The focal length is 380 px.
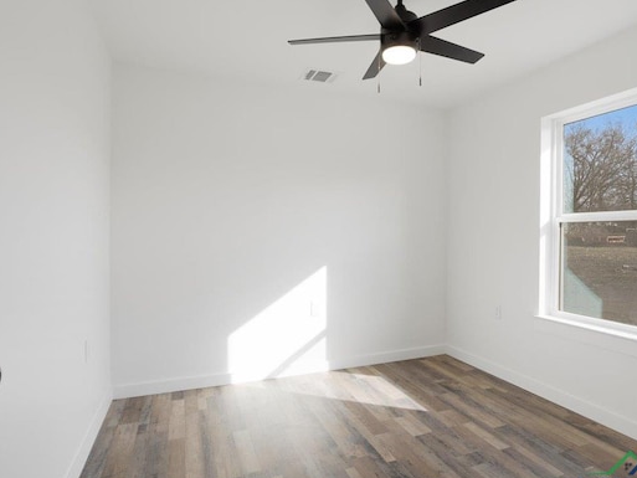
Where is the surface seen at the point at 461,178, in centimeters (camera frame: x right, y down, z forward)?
(144, -61, 387)

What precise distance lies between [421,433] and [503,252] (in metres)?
1.77

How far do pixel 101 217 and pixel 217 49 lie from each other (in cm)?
143

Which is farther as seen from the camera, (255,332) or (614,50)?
(255,332)

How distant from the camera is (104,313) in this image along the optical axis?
2.75 meters

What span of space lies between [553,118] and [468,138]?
0.86 meters

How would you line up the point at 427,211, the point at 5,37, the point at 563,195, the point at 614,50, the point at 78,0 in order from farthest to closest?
the point at 427,211 > the point at 563,195 > the point at 614,50 > the point at 78,0 > the point at 5,37

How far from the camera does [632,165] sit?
256 cm

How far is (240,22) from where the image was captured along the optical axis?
95.6 inches

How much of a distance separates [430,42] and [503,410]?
2.47 metres

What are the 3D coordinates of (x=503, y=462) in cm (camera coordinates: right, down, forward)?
(102, 123, 208)

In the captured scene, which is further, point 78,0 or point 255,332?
point 255,332

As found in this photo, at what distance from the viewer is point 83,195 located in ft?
7.06

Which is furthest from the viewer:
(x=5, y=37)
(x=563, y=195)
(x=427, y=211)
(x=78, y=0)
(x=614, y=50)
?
(x=427, y=211)

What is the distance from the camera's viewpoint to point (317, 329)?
3537 mm

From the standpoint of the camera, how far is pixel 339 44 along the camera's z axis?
2676mm

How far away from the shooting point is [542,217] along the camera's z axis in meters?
3.00

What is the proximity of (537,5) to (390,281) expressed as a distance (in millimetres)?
2456

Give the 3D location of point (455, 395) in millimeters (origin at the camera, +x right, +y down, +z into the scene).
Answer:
(1066, 1221, 2969)

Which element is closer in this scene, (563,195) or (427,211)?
(563,195)

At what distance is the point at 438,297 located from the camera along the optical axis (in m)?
4.03

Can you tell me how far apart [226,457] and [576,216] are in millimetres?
2918

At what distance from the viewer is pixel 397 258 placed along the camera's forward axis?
12.6 feet
